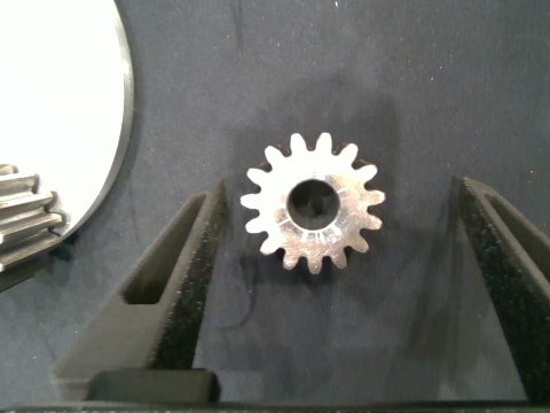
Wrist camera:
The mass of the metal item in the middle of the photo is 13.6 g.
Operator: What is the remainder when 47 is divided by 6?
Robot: The remainder is 5
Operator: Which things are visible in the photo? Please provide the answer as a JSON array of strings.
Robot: ["small metal gear with a central hole", "partly visible toothed metal part", "pale round disc", "two dark gripper fingers", "dark surface"]
Operator: what is distance between the spot at column 312, row 205 and the surface at column 47, row 79
Roughly is fine.
Robot: 10 cm.
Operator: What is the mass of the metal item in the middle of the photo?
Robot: 13.6 g
Operator: Who's farther from the camera here, the surface at column 151, row 18 or the surface at column 268, row 381?
Robot: The surface at column 268, row 381.
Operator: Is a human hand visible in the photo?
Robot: No, there is no human hand visible in the photo.
Operator: Ranking the surface at column 169, row 321 and the surface at column 335, row 101 by distance from the camera, which comes out farther?
Robot: The surface at column 335, row 101.
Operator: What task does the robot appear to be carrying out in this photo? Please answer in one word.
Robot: Grasping
